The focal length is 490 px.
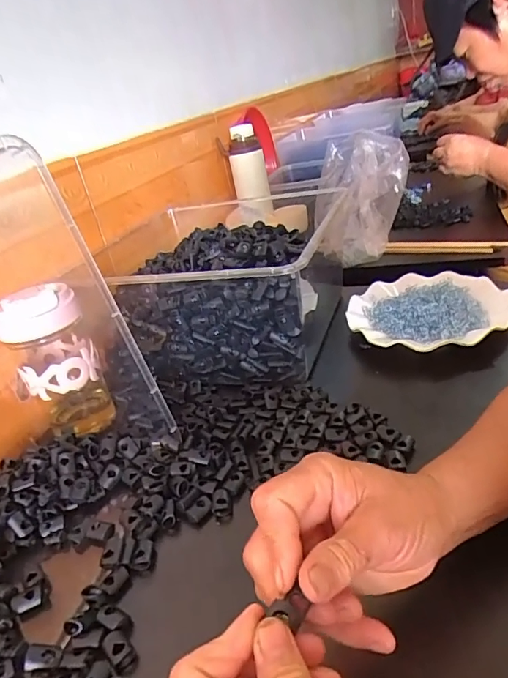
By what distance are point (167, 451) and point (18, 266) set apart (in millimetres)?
260

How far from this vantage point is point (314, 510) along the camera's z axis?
0.820 feet

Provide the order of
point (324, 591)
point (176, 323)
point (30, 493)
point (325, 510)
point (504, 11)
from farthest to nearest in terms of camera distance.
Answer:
point (504, 11), point (176, 323), point (30, 493), point (325, 510), point (324, 591)

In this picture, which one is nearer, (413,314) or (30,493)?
(30,493)

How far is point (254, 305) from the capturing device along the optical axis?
47.5 centimetres

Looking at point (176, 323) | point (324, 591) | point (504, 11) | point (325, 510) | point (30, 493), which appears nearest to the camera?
point (324, 591)

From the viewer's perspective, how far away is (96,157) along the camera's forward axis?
2.082 ft

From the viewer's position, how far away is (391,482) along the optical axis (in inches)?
10.14

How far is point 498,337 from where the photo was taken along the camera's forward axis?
505 mm

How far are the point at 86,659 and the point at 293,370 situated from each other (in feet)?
1.008

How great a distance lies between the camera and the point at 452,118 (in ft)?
6.063

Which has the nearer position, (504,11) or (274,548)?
(274,548)

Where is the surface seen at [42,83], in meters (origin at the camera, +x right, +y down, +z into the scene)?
(-0.392, -0.474, 0.901)

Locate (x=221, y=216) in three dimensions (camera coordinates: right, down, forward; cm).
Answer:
(-6.1, -23.0, 91.0)

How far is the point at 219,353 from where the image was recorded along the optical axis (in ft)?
1.738

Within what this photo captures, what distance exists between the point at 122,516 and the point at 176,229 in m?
0.532

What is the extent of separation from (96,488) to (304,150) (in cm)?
110.6

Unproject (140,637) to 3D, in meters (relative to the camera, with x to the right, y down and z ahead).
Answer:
(-0.074, 0.195, 0.317)

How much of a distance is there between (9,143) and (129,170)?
0.388 metres

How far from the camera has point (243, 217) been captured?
93.8cm

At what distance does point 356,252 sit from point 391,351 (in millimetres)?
289

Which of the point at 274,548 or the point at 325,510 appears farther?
the point at 325,510

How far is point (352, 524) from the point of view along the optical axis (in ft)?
0.783
